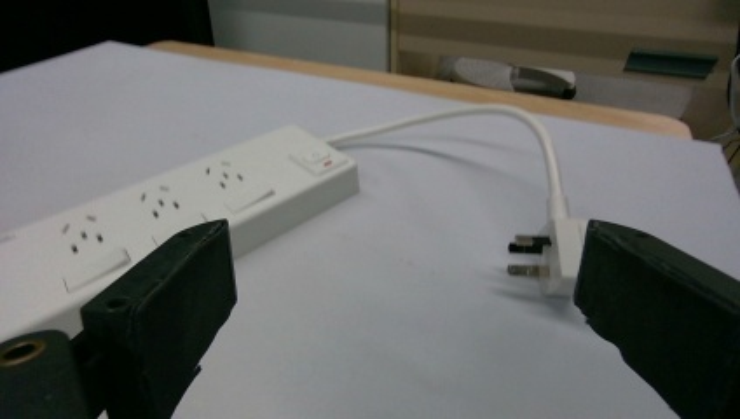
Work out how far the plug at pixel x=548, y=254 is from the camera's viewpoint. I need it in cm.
That's 19.6 cm.

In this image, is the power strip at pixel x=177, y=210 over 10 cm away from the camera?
Yes

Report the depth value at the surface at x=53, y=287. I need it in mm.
I'd estimate 186 mm.

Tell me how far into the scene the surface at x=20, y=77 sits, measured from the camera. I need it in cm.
Estimated at 49.0 cm.

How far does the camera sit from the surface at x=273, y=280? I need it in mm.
Somewhere near 218 mm.

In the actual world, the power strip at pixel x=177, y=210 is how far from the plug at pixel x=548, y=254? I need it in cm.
Somewhere around 21.5 cm.

